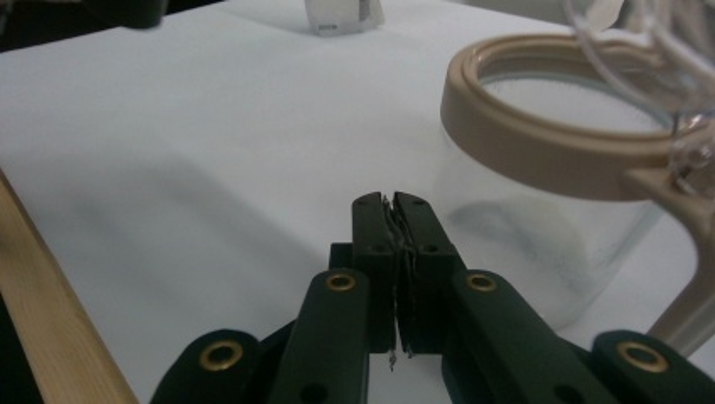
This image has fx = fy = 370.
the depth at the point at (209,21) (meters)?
0.435 meters
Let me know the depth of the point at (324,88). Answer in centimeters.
31.2 centimeters
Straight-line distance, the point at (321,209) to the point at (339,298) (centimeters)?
14.2 centimeters
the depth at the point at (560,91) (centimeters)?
15.4 centimeters
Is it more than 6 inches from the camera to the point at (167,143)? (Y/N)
Y
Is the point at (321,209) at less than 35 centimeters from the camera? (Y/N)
Y
